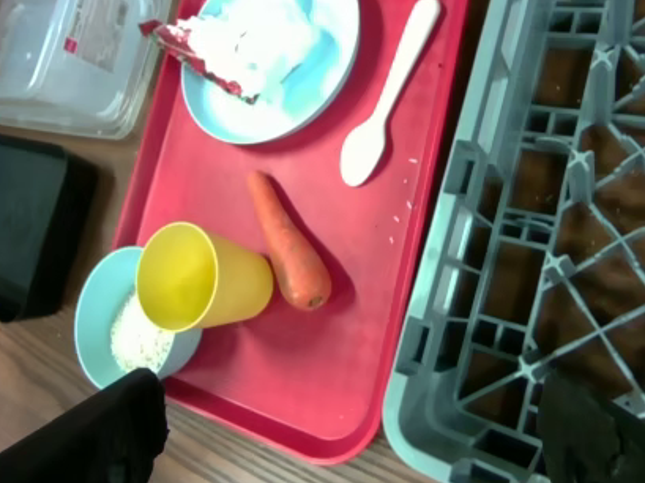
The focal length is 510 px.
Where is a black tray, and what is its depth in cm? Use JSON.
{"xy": [13, 187], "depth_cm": 60.2}
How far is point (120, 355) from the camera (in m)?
0.47
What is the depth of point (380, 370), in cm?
35.8
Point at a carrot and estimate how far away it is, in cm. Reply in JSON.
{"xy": [300, 270], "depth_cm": 37.3}
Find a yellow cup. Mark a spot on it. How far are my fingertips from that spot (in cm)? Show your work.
Where the fingertips would meet: at (348, 395), depth ≈ 9.5 cm
Yellow cup: at (182, 281), depth ≈ 37.9 cm
Ahead = object depth - fingertip depth = 37.9 - 9.5 = 28.4 cm
Right of the fingertips ≈ -12.4 cm
Down from the fingertips ≈ 2.0 cm
Straight-line distance = √(ahead² + right² + down²) = √(28.4² + (-12.4)² + 2.0²) = 31.1 cm
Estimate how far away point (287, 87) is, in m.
0.45
